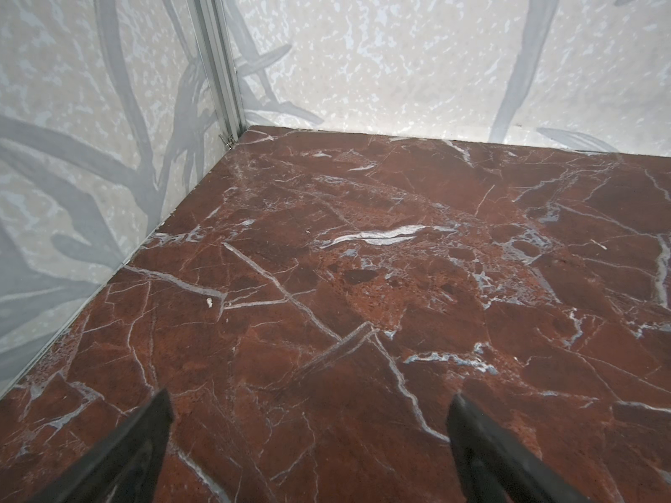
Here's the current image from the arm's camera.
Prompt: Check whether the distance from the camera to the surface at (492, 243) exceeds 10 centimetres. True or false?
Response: True

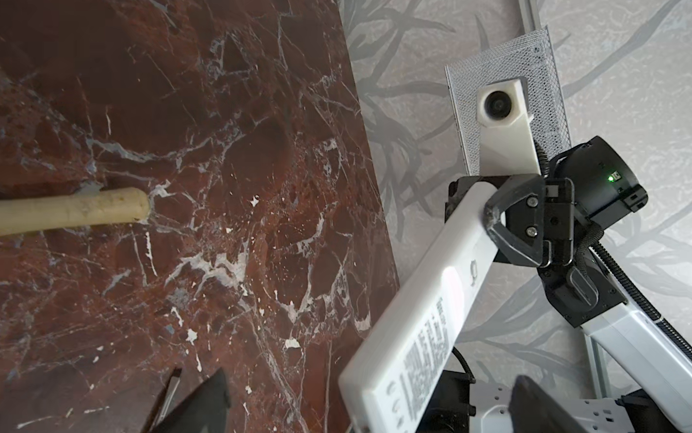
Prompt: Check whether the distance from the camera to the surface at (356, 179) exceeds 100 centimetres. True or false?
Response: False

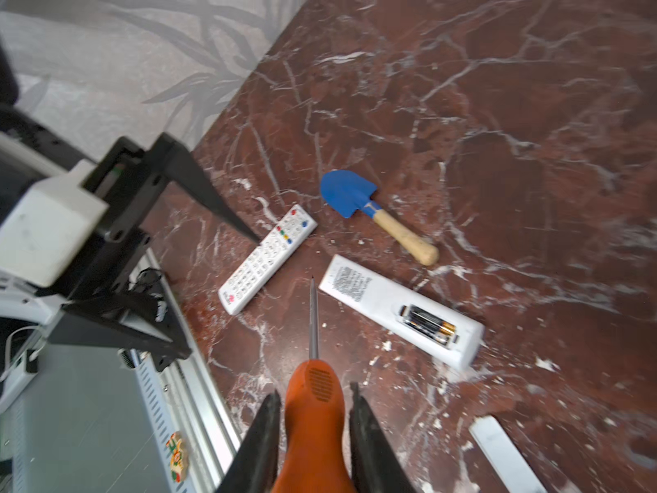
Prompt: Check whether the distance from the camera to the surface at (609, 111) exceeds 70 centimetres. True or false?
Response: False

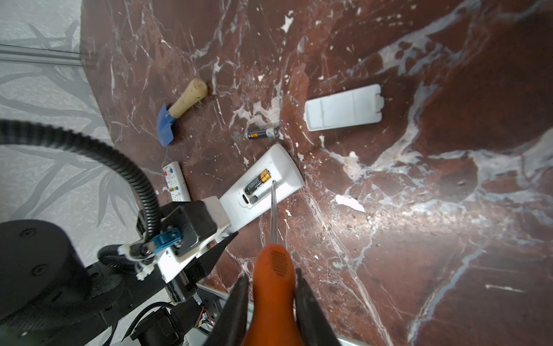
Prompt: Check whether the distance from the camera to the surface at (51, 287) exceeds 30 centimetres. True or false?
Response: False

